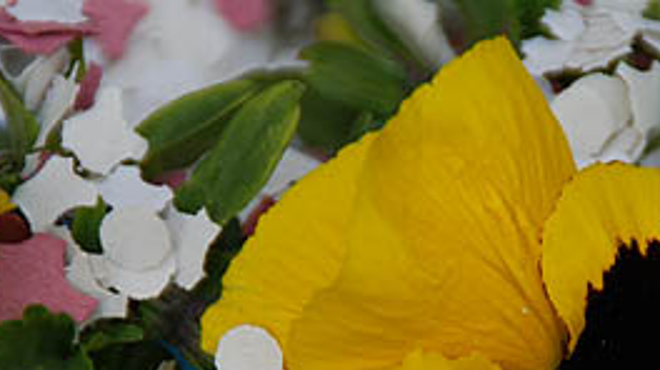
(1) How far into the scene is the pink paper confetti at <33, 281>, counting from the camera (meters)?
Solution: 0.23
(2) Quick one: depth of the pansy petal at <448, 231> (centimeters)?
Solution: 23
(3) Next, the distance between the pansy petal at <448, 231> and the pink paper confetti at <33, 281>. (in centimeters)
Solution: 4
